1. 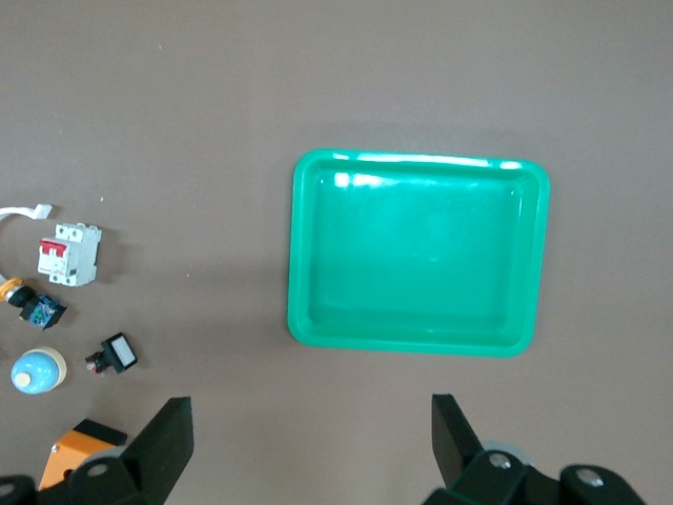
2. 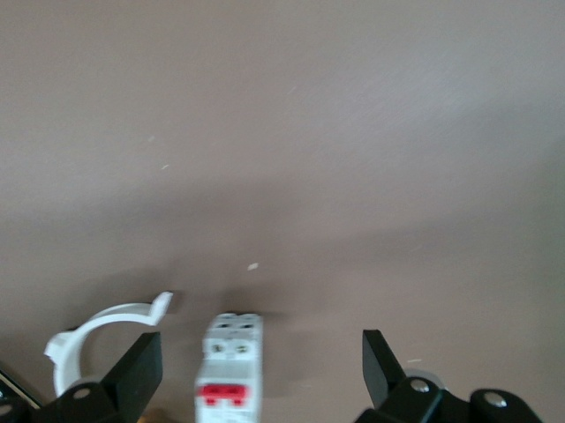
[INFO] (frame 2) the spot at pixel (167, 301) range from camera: 11.0 inches
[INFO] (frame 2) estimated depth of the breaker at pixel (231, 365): 9.4 inches
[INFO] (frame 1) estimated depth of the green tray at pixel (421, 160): 20.6 inches
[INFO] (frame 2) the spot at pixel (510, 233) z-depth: 10.6 inches
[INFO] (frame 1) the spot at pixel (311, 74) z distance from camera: 21.0 inches
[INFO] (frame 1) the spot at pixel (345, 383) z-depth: 23.1 inches
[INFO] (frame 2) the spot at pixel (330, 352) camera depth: 11.3 inches
